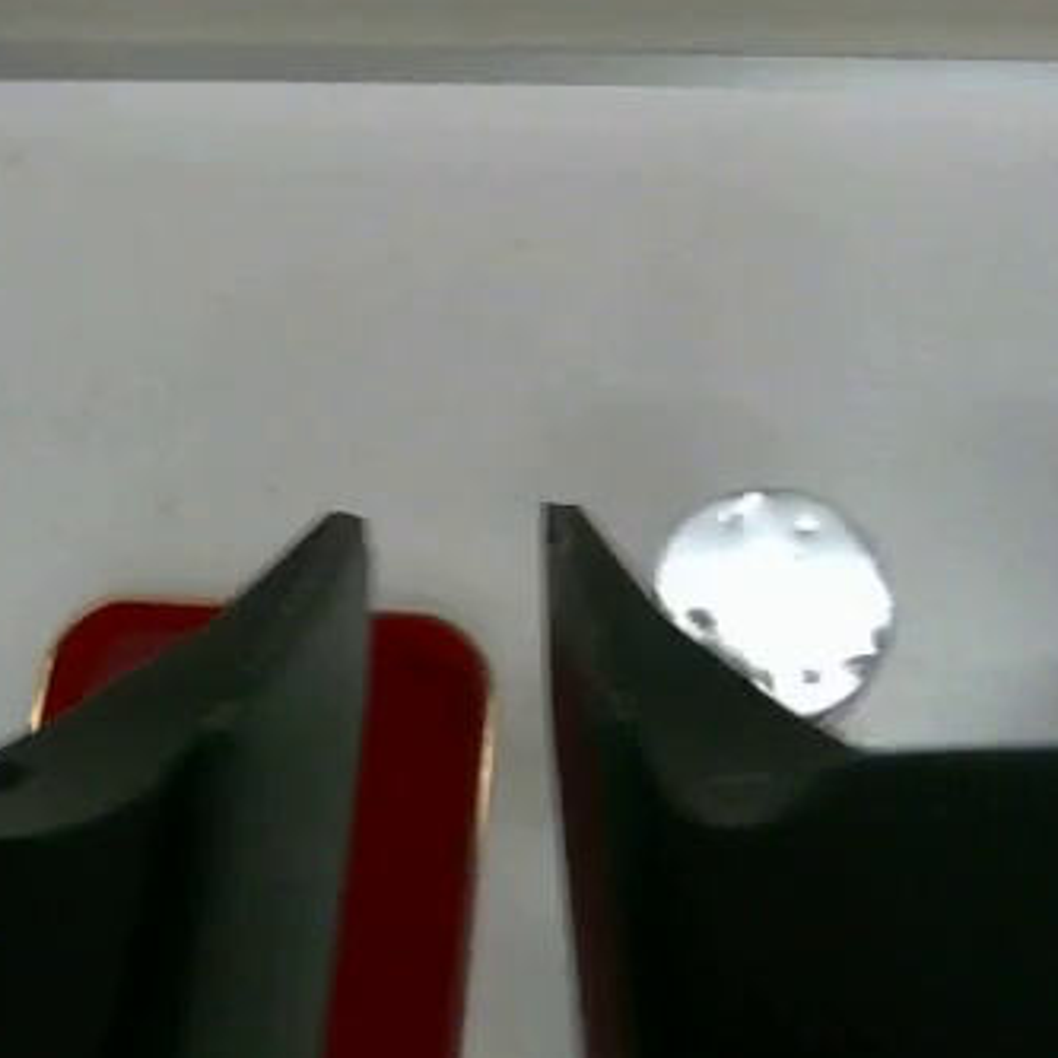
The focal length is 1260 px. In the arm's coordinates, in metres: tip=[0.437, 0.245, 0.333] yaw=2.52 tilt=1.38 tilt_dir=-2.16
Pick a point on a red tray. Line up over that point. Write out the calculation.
Red tray: at (408, 903)
Going straight down, the gripper lands at: (628, 875)
Offset right in the image ~ -0.074 m
Offset up in the image ~ -0.006 m
Image right, in the arm's axes = (cos(yaw), sin(yaw)) = (cos(2.52), sin(2.52)) = (-0.813, 0.582)
Image up, in the arm's axes = (-sin(yaw), cos(yaw)) = (-0.582, -0.813)
Move = offset right * image right + offset up * image up = -0.074 * (-0.813, 0.582) + (-0.006) * (-0.582, -0.813) = (0.064, -0.038) m
New position = tip + move = (0.437, 0.245) + (0.064, -0.038) = (0.501, 0.207) m
Distance to move = sqrt(0.064**2 + (-0.038)**2) = 0.074 m
Lined up before the move (within 0.02 m)? 0.074 >= 0.02, so no
